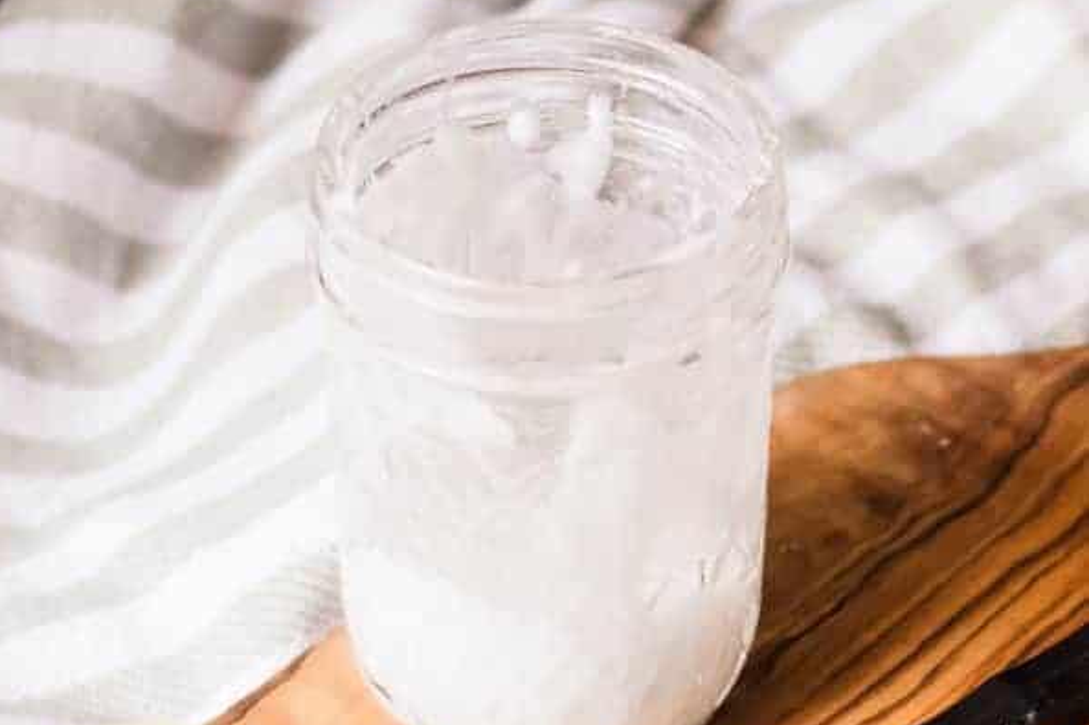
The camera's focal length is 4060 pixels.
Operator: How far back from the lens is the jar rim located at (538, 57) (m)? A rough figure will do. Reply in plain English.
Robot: Close to 0.63 m.
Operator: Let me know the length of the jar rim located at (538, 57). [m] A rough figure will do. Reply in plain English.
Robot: It's 0.07 m long.
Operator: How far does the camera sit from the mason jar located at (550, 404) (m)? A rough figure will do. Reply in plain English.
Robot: 0.59 m, roughly.
